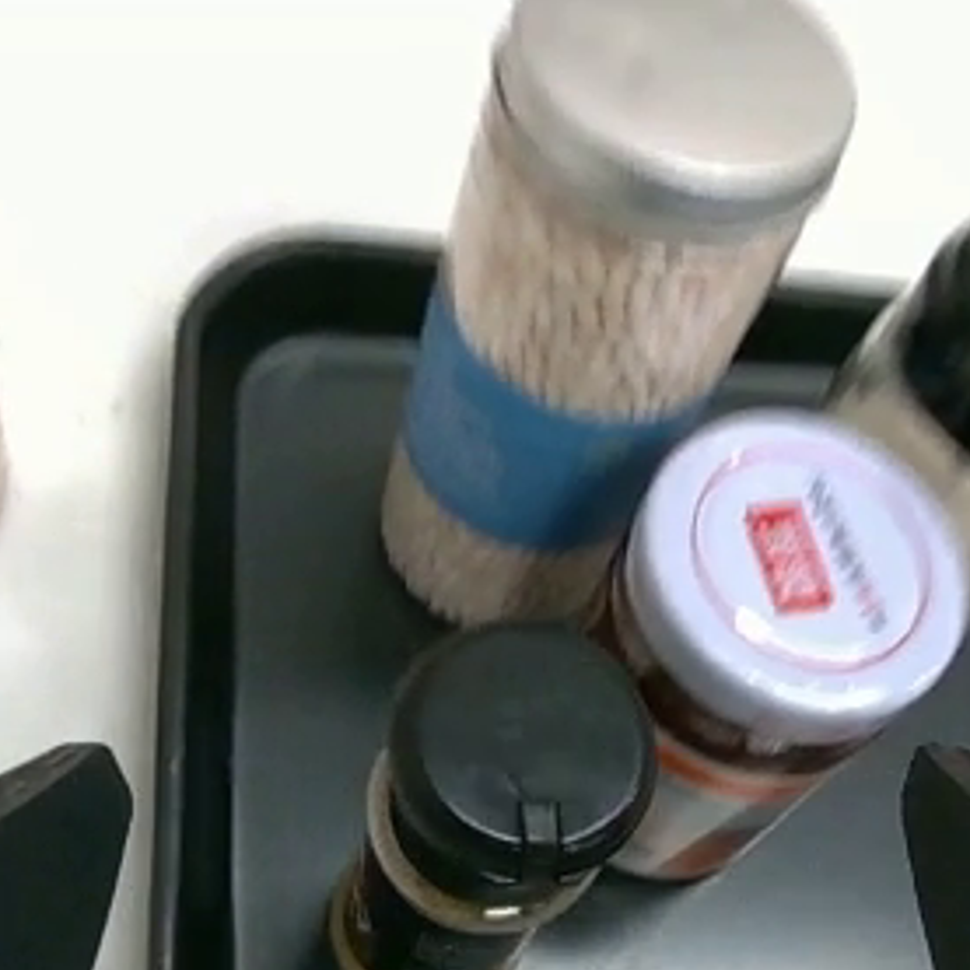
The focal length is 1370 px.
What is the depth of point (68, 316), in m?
0.342
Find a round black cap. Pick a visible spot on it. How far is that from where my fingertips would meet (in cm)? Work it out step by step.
Where the fingertips would meet: pixel (508, 778), depth ≈ 14.9 cm
Round black cap: pixel (520, 726), depth ≈ 20.1 cm
Forward = object depth − fingertip depth = 20.1 − 14.9 = 5.2 cm
Right of the fingertips ≈ 0.0 cm
Down from the fingertips ≈ -0.2 cm
Total distance = √(forward² + right² + down²) = √(5.2² + 0.0² + (-0.2)²) = 5.2 cm
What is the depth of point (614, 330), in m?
0.231
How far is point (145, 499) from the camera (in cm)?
32.4
